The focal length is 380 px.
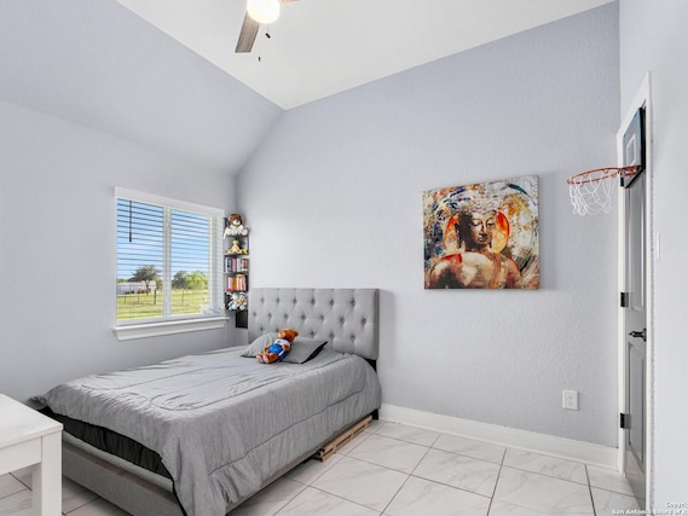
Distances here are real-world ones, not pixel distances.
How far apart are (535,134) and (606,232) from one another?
817 mm

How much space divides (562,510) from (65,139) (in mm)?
4011

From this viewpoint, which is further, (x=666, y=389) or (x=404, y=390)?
(x=404, y=390)

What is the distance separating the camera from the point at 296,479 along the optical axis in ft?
7.60

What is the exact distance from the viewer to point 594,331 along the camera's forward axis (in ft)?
8.32

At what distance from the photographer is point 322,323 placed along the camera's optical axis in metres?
3.52

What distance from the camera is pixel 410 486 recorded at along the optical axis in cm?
224

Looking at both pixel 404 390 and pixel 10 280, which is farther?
pixel 404 390

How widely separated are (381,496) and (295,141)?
124 inches

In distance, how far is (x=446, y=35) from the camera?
2.85 meters

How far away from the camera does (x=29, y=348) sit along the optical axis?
256 cm

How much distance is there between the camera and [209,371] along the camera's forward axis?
106 inches

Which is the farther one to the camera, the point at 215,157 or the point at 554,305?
the point at 215,157

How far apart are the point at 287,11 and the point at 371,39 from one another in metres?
0.68

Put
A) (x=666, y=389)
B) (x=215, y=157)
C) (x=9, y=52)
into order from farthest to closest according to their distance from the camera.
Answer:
(x=215, y=157)
(x=9, y=52)
(x=666, y=389)

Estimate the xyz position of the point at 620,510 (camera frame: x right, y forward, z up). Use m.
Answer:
(1.42, 2.02, -1.30)

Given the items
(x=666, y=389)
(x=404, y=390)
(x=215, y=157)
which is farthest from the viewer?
(x=215, y=157)

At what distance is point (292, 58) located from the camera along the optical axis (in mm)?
3074

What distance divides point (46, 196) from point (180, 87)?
4.36 ft

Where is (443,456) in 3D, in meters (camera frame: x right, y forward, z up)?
(0.67, 2.62, -1.36)

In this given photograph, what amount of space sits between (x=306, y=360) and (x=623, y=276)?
7.31 feet

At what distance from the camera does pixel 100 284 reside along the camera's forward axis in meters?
3.02

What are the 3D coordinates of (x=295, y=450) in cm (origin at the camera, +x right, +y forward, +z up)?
(-29, 225, -114)
